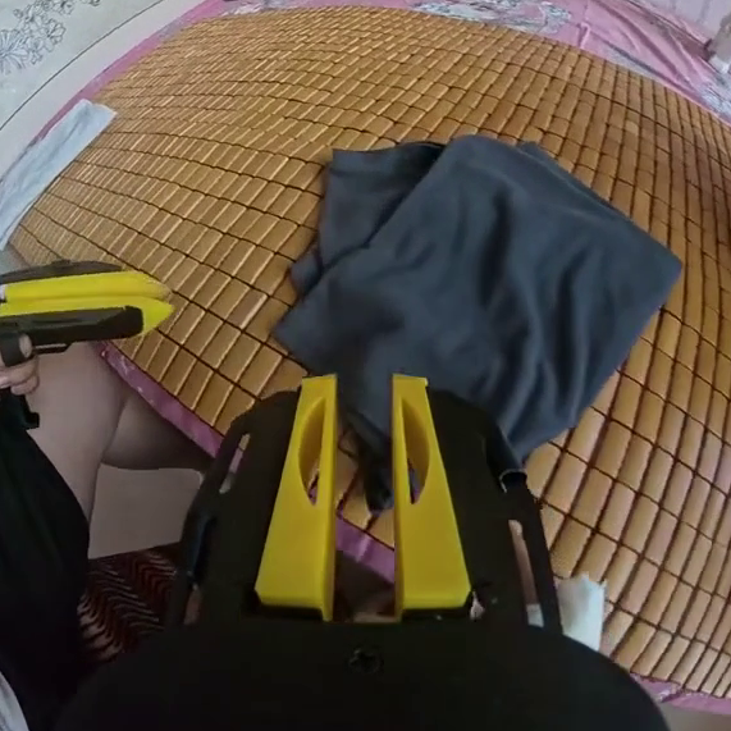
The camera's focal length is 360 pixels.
1. Estimate the true distance between pixel [104, 240] and pixel [475, 159]. In mm, please.
Looks like 498 mm.
2. Which one is more in the foreground, pixel [590, 289] or pixel [583, 100]?
Pixel [590, 289].
3. Between pixel [179, 382] and pixel [488, 91], what's the distance (mm)?
approx 580 mm
4. Does pixel [63, 232] lie farther from the camera than pixel [179, 382]? Answer yes or no.
Yes
5. Depth of pixel [104, 240] from the viewer (mm)?
415 mm from the camera.
